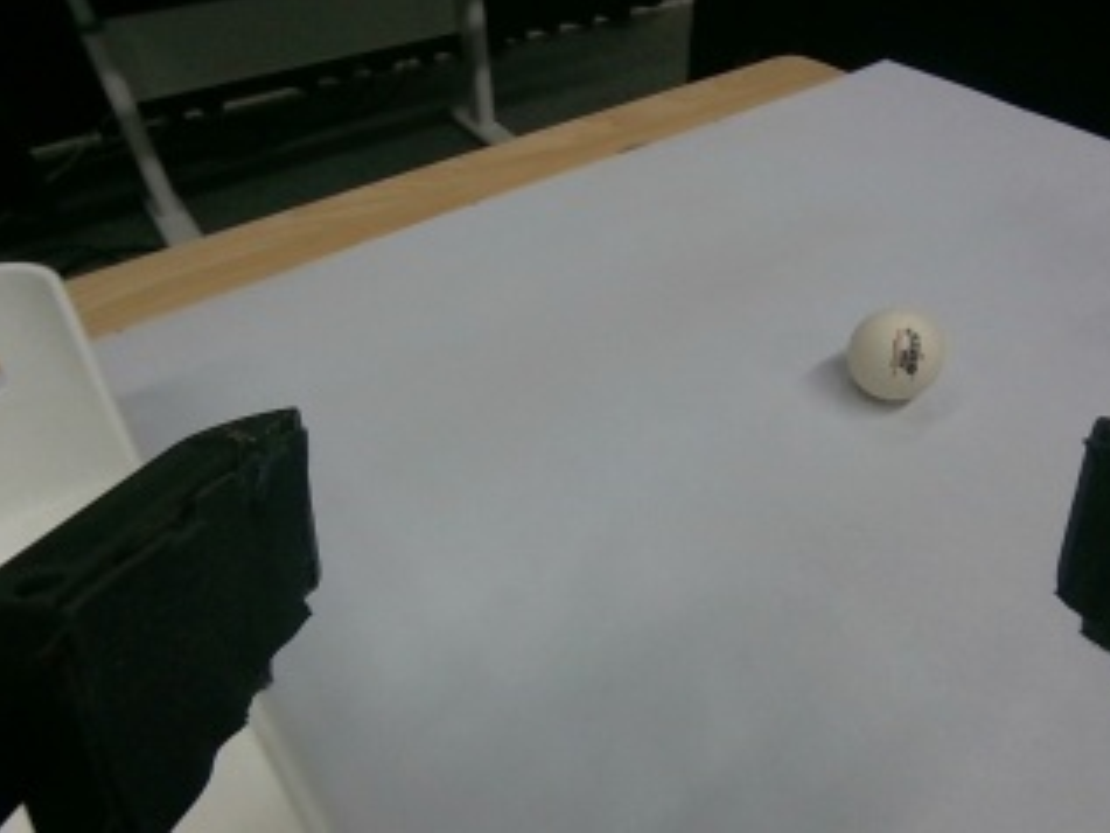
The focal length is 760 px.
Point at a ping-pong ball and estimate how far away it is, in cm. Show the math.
Position in the image: (898, 344)
Edge pixels: (861, 388), (930, 319)
Apparent span = sqrt((930 - 861)^2 + (388 - 319)^2) = 98 px
Physical span ≈ 4.0 cm
Distance = focal length * physical span / apparent span = 760 * 4.0 / 98 = 31.0 cm
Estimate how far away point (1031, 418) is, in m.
0.33
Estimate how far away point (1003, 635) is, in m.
0.26
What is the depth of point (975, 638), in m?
0.26
